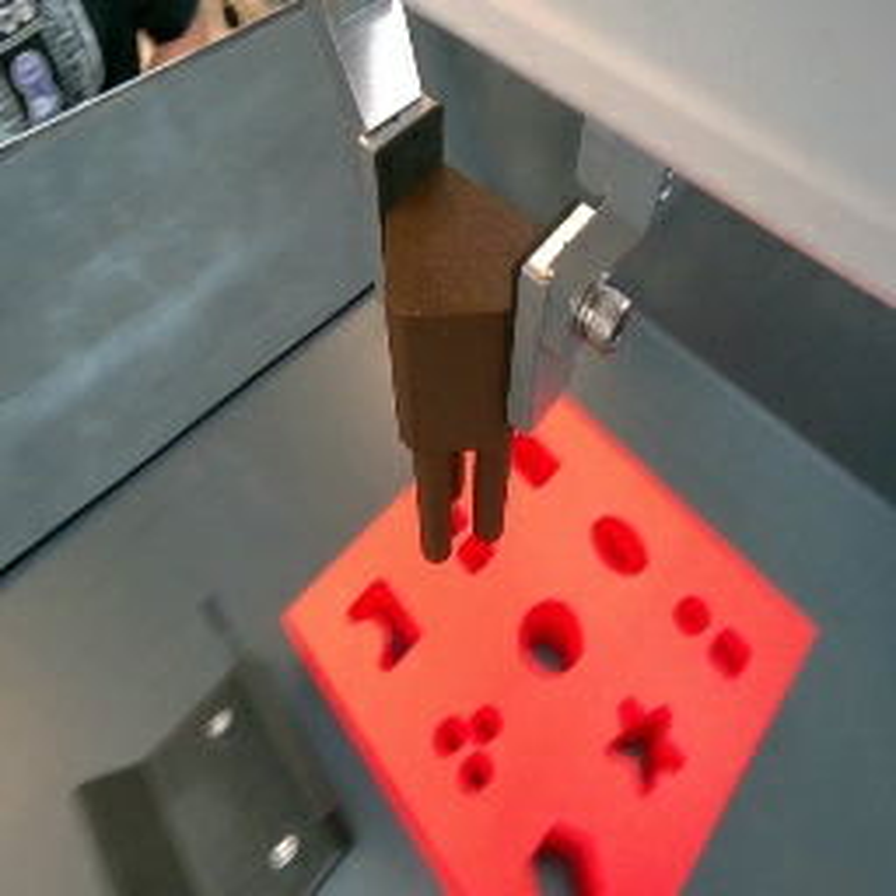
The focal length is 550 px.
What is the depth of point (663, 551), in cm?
35.3
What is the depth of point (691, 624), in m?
0.345
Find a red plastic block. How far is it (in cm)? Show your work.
Location: (589, 691)
Edges: (408, 825), (705, 528)
Size in the image = √((705 - 408)² + (825 - 528)²) = 420 px
True size ≈ 23.3 cm
Distance from the camera = focal length · true size / size in the image = 550 · 23.3 / 420 = 30.5 cm
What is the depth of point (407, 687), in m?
0.318
